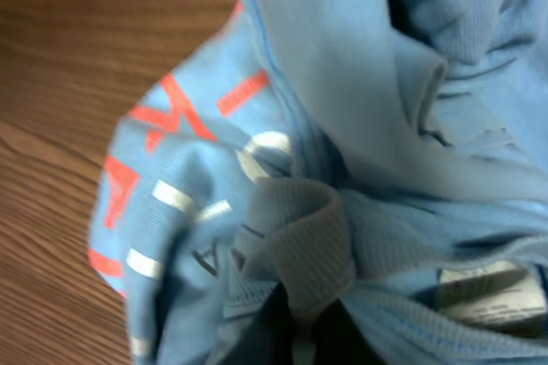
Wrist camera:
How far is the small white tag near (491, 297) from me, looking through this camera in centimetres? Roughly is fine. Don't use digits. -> Ten centimetres.
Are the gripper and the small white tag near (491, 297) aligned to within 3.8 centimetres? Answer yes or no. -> No.
